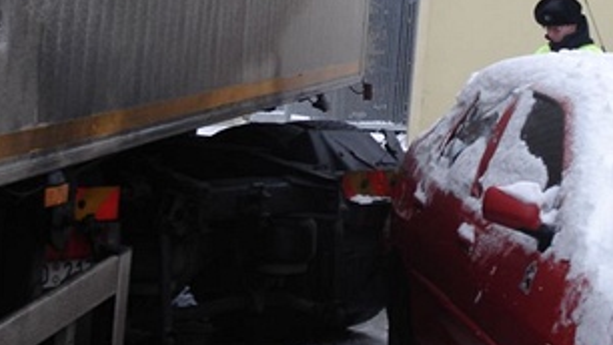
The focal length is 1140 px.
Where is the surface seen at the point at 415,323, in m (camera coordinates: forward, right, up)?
(5.28, 0.51, -0.70)

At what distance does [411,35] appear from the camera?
37.3ft

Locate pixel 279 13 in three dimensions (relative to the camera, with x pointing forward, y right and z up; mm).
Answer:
(5903, -139, 824)

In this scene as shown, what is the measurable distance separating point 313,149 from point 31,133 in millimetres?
3349

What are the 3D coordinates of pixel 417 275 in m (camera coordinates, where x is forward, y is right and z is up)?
(5.18, 0.51, -0.47)

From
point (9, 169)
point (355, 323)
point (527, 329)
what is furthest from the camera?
point (355, 323)

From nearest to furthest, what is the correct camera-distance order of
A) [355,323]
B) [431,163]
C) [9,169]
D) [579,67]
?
[9,169] < [579,67] < [431,163] < [355,323]

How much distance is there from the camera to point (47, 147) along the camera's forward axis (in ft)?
10.7

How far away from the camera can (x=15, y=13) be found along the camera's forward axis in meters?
2.97

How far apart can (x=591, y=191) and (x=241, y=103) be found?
2.15m

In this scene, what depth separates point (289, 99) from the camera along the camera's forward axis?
6.50m

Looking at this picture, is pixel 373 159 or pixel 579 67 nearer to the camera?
pixel 579 67

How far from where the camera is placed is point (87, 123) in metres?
3.56

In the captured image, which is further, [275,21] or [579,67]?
[275,21]

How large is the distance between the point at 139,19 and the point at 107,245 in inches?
33.4

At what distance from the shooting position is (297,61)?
6.47 metres

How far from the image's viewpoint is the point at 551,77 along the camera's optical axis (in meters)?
4.56

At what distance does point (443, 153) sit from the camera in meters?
5.42

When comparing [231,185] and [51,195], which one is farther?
[231,185]

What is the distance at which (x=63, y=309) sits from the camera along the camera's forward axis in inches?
143

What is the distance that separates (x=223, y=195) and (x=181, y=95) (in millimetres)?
1056

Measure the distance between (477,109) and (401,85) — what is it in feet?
21.5

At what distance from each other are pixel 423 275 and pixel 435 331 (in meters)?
0.29
